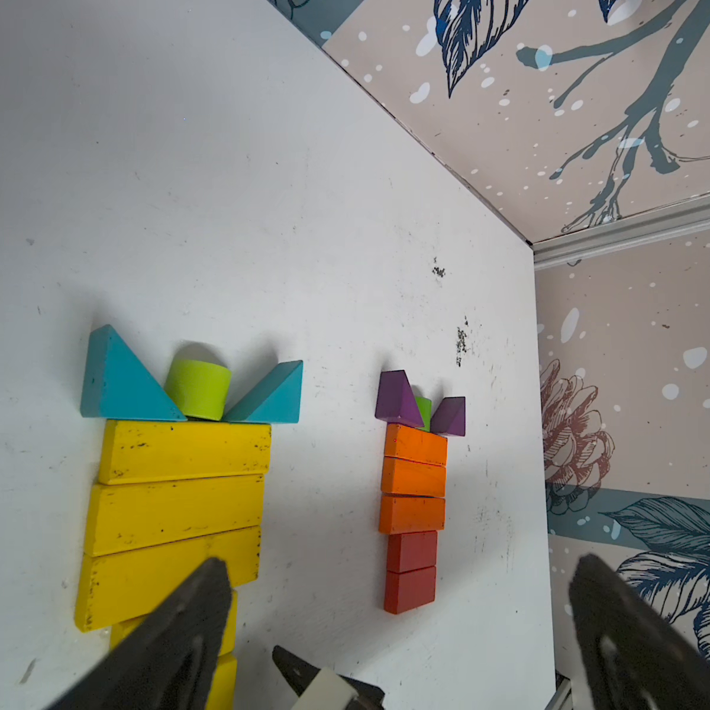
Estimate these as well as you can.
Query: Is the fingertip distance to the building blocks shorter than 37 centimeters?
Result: yes
